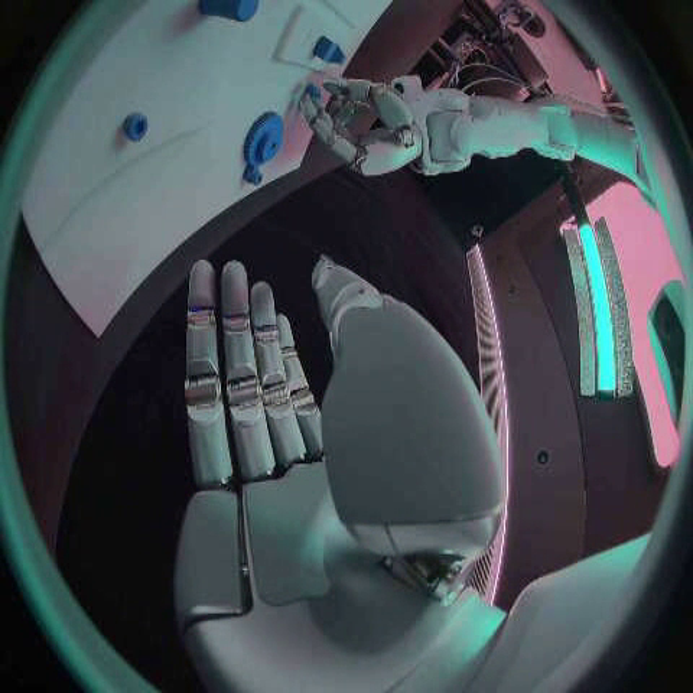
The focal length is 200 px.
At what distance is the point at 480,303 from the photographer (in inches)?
81.25

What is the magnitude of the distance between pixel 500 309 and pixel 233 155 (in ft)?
8.11

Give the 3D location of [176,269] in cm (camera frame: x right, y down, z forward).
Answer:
(-21.8, -8.0, 19.3)

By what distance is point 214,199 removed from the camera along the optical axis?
0.18 meters

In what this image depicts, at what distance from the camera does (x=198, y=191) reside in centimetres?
14.6

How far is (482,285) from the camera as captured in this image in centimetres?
211.2

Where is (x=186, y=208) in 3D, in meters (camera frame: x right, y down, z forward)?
(-0.163, -0.114, 0.145)

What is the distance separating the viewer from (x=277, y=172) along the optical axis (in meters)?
0.28

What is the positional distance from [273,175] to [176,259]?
19.5 cm

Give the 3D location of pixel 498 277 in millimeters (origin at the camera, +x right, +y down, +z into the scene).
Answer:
(1920, -659, 1889)

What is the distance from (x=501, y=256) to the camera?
6.324 ft

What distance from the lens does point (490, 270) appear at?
2.05 metres

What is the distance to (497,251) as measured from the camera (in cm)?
201.3

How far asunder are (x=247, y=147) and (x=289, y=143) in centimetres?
11.4

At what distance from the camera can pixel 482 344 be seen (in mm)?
1832
